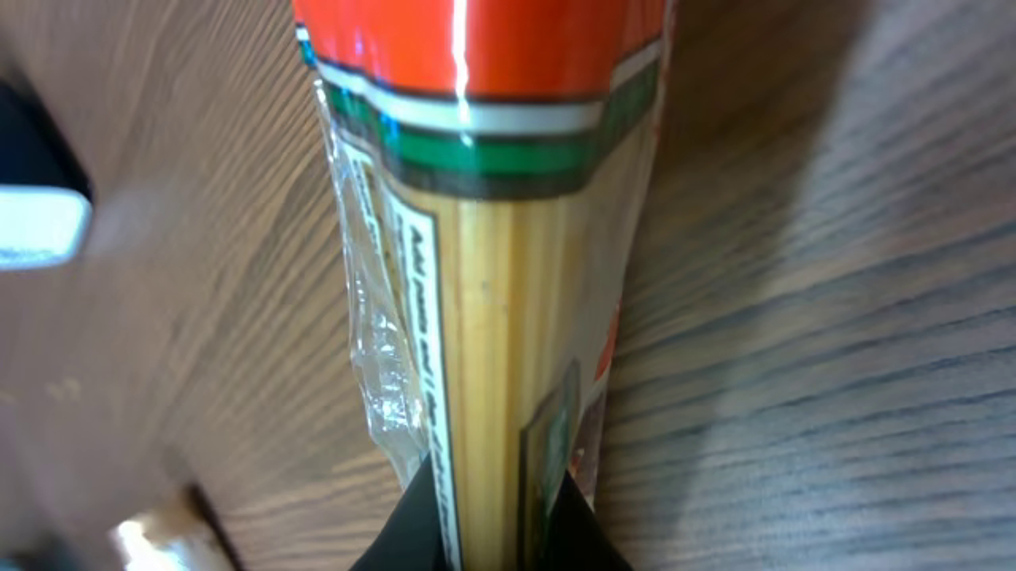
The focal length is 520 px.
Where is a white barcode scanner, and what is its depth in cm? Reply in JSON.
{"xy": [43, 181], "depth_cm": 30.8}
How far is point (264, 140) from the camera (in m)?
0.225
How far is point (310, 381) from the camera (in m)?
0.255
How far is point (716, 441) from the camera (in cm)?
15.3
